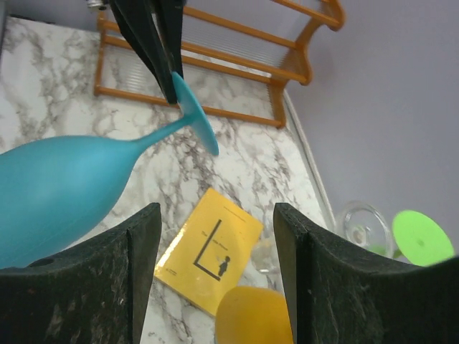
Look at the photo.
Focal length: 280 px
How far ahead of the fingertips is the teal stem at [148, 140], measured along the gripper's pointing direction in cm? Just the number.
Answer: 8
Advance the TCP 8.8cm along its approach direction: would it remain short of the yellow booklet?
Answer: Yes
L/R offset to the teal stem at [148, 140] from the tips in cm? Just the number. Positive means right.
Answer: -6
